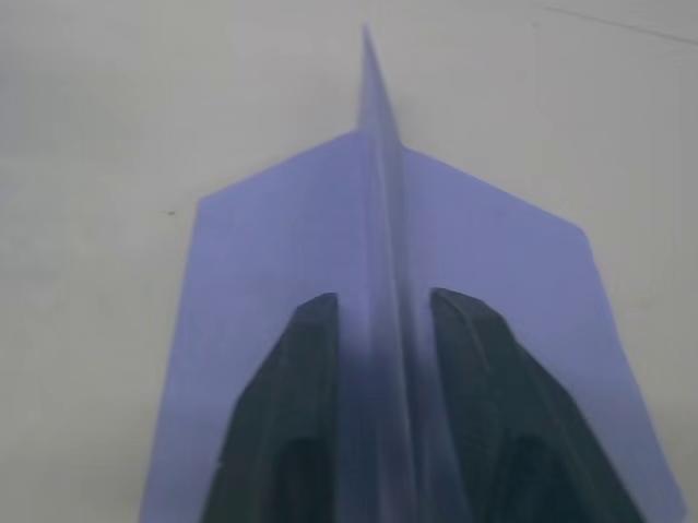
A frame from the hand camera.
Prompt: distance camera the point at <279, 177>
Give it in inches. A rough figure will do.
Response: 5 in

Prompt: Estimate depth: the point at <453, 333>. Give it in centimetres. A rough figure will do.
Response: 8 cm

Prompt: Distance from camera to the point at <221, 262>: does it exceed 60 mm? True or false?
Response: true

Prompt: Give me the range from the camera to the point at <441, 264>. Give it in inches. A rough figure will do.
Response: 5 in

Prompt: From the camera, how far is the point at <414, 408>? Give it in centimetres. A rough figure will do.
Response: 9 cm

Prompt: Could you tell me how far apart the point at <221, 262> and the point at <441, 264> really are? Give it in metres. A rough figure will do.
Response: 0.06 m

